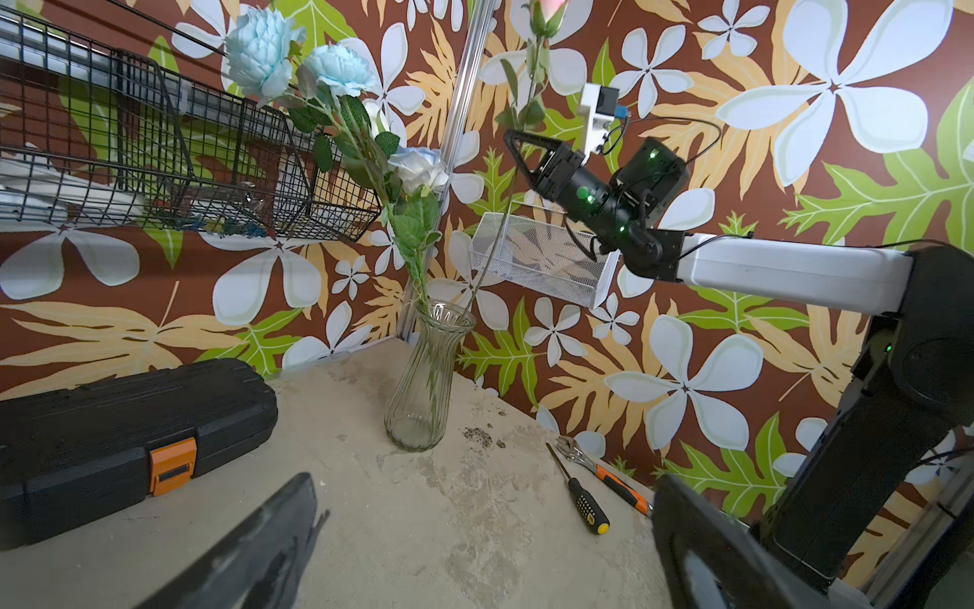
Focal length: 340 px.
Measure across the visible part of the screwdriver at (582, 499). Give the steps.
Physical size ≈ 18.2 cm
Edges: (546, 445), (604, 533)
Apparent size = √((604 - 546)² + (533 - 445)²) = 105 px
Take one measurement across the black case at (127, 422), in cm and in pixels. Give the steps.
Physical size ≈ 13.9 cm
Edges: (118, 378), (143, 499)
Apparent size = √((143 - 118)² + (499 - 378)²) = 124 px
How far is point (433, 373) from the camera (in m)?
0.52
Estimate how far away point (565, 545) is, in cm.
47.8
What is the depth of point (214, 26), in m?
0.39
